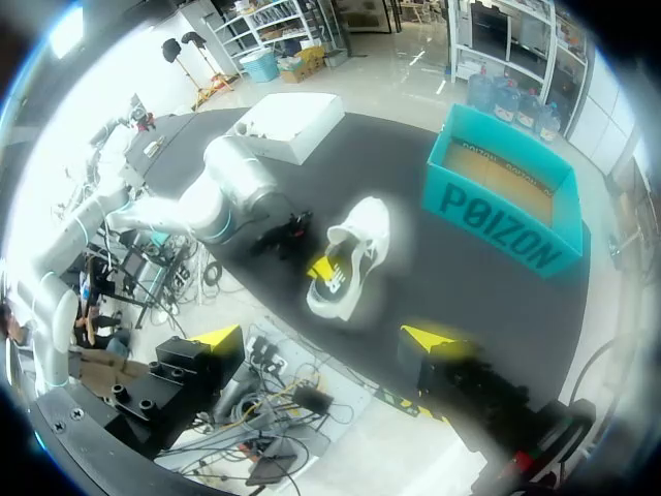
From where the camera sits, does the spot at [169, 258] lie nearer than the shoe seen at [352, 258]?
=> no
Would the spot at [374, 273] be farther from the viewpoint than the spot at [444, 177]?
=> yes
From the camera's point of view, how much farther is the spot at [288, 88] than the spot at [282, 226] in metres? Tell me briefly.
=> 2.102 metres behind.
